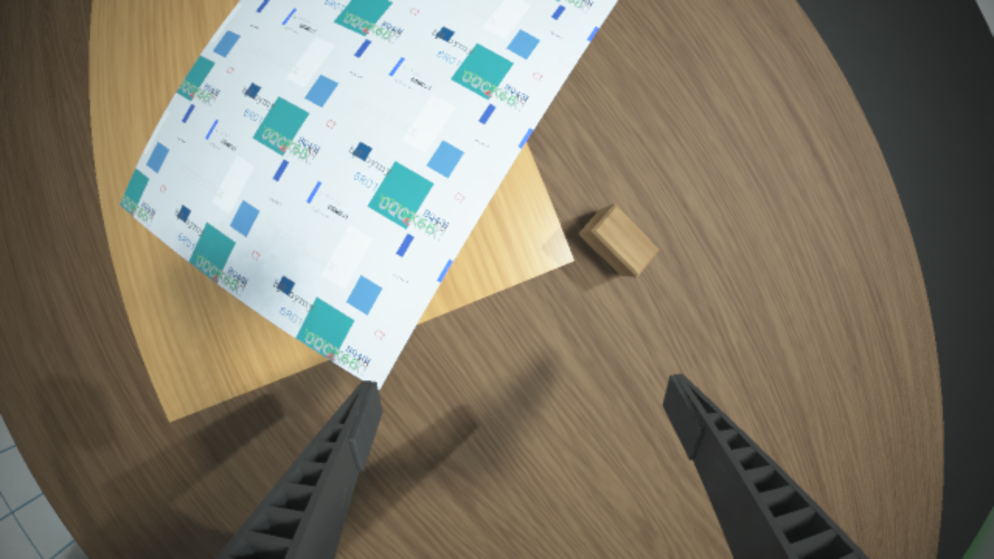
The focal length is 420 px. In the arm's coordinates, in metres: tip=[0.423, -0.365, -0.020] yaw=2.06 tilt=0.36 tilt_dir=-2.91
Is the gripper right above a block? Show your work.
Block: at (618, 241)
Spot straight below the gripper: (503, 355)
Error right in the image ≈ 0.054 m
Error up in the image ≈ 0.059 m
Image right, in the arm's axes = (cos(yaw), sin(yaw)) = (cos(2.06), sin(2.06)) = (-0.470, 0.883)
Image up, in the arm's axes = (-sin(yaw), cos(yaw)) = (-0.883, -0.470)
Move = error right × image right + error up × image up = 0.054 × (-0.470, 0.883) + 0.059 × (-0.883, -0.470) = (-0.077, 0.020) m
New position = tip + move = (0.423, -0.365) + (-0.077, 0.020) = (0.346, -0.345) m
Length of the move = √((-0.077)² + 0.020²) = 0.080 m
Lined up (within 0.02 m)? 0.080 ≥ 0.02, so no
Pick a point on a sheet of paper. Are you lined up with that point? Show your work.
Sheet of paper: at (350, 154)
Spot straight below the gripper: (503, 355)
Error right in the image ≈ -0.080 m
Error up in the image ≈ 0.107 m
Image right, in the arm's axes = (cos(yaw), sin(yaw)) = (cos(2.06), sin(2.06)) = (-0.470, 0.883)
Image up, in the arm's axes = (-sin(yaw), cos(yaw)) = (-0.883, -0.470)
Move = error right × image right + error up × image up = -0.080 × (-0.470, 0.883) + 0.107 × (-0.883, -0.470) = (-0.057, -0.121) m
New position = tip + move = (0.423, -0.365) + (-0.057, -0.121) = (0.366, -0.486) m
Length of the move = √((-0.057)² + (-0.121)²) = 0.134 m
Lined up (within 0.02 m)? 0.134 ≥ 0.02, so no
